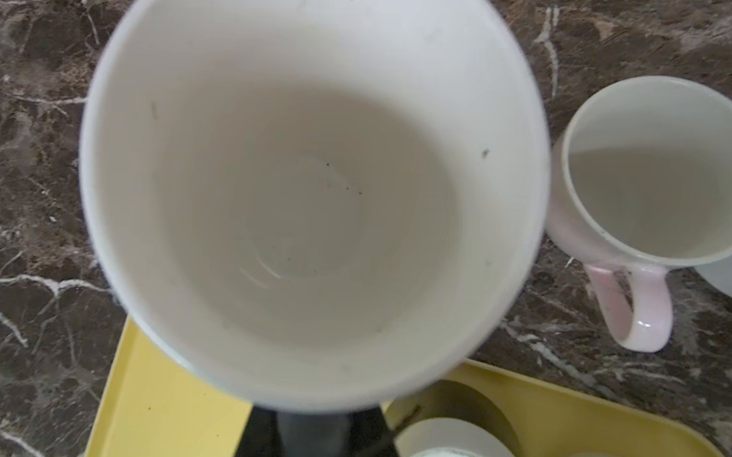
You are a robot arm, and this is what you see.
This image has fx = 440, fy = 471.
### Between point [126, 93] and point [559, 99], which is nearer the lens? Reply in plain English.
The closer one is point [126, 93].

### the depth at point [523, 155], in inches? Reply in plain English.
I'd say 3.2 inches.

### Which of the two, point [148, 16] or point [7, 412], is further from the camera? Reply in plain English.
Point [7, 412] is deeper.

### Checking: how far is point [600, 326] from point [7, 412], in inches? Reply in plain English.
17.2 inches or so.

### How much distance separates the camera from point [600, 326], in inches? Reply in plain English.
Estimated at 11.7 inches.

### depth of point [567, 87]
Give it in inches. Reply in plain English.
The depth is 12.7 inches.

